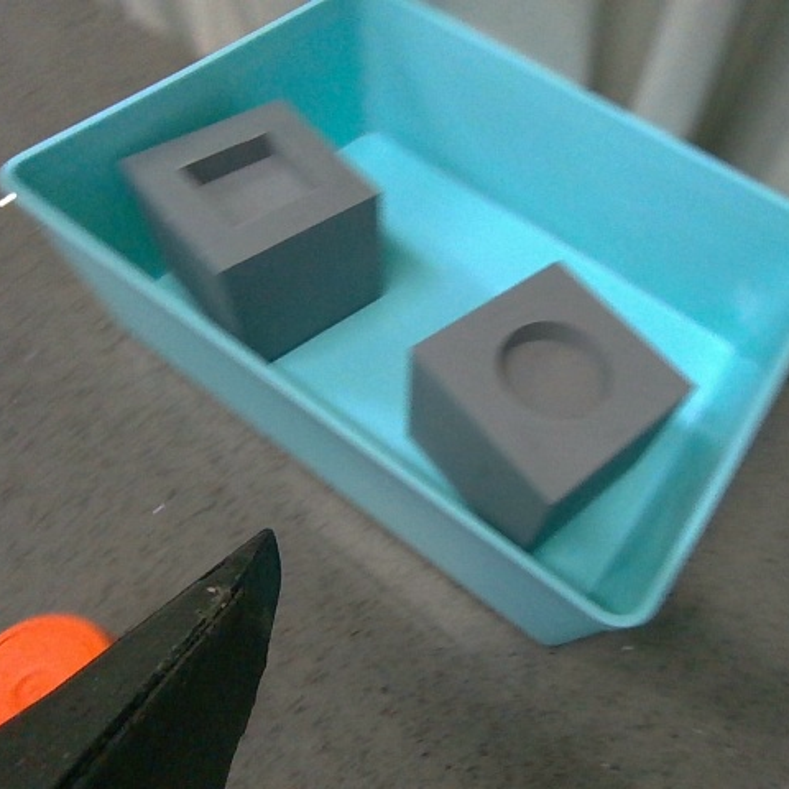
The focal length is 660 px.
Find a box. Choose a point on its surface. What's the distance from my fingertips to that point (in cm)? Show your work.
Where the fingertips would meet: at (534, 549), depth ≈ 10.0 cm
Box: at (505, 171), depth ≈ 38.4 cm
Ahead = object depth − fingertip depth = 38.4 − 10.0 = 28.4 cm
Right of the fingertips ≈ 0.5 cm
Down from the fingertips ≈ -15.8 cm
Distance = √(ahead² + right² + down²) = √(28.4² + 0.5² + (-15.8)²) = 32.5 cm
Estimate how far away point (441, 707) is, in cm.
26.8
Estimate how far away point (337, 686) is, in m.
0.267
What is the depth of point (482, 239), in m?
0.383
